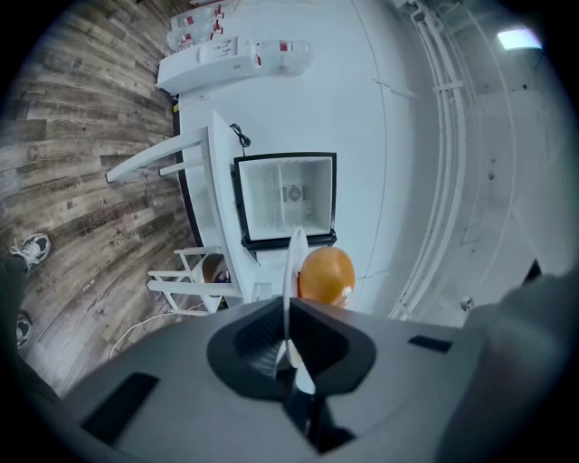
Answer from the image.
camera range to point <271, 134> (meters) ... 1.00
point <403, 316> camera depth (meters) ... 1.61
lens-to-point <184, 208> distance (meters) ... 1.14
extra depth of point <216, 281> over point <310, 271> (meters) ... 0.67
